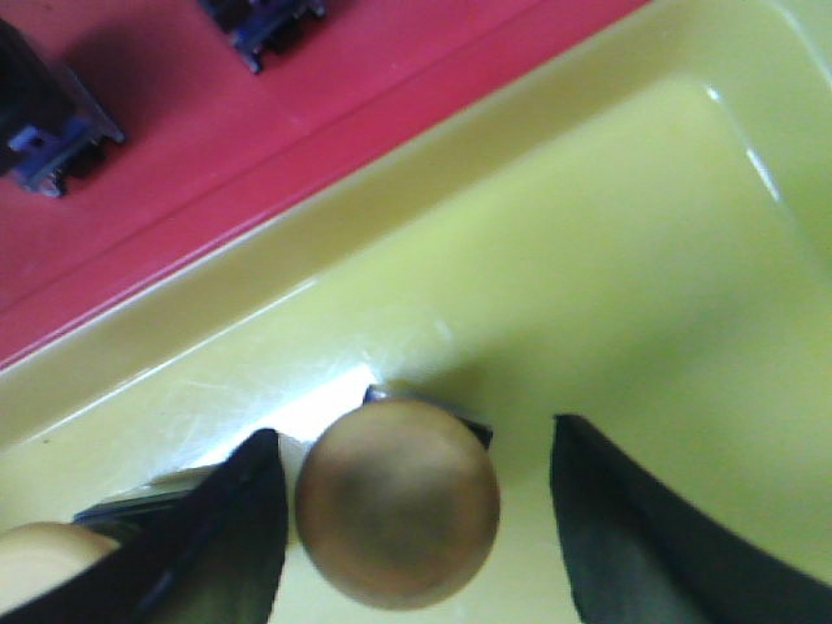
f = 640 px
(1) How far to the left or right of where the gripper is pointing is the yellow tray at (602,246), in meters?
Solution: Right: 0.054 m
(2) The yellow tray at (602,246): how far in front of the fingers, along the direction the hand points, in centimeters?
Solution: About 9.1 cm
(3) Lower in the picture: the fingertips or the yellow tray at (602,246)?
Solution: The fingertips
